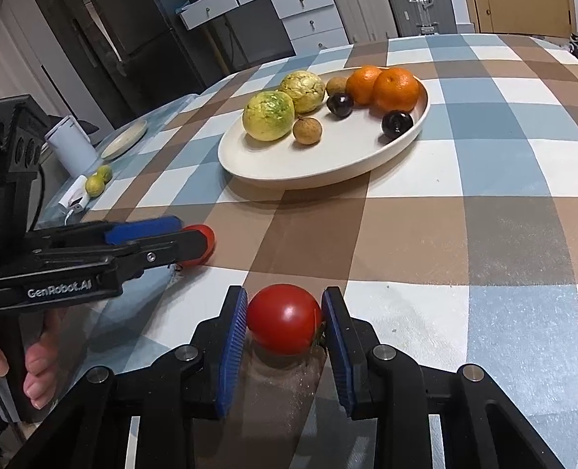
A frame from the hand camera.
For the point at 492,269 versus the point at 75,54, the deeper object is the point at 75,54.
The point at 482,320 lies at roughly 11.7 cm from the camera.
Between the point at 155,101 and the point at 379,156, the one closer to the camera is the point at 379,156.
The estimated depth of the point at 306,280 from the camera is 17.2 cm.
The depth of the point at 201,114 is 46.7 cm.
